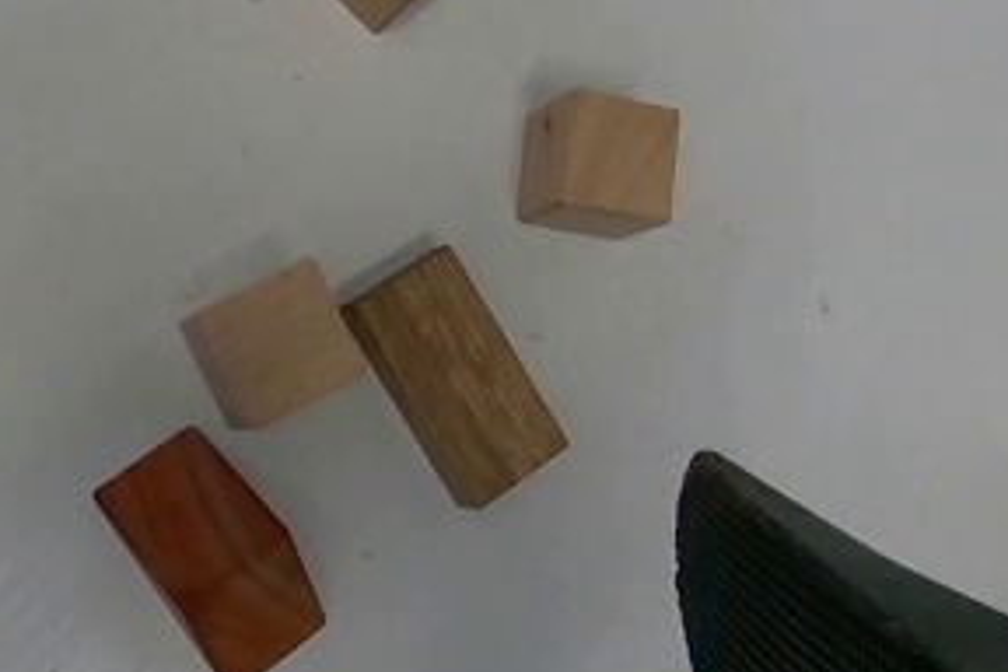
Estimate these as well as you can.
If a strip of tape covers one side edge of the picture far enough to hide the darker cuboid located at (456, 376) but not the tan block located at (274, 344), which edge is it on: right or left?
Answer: right
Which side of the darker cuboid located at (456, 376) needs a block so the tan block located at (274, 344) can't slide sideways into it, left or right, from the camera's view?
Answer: left
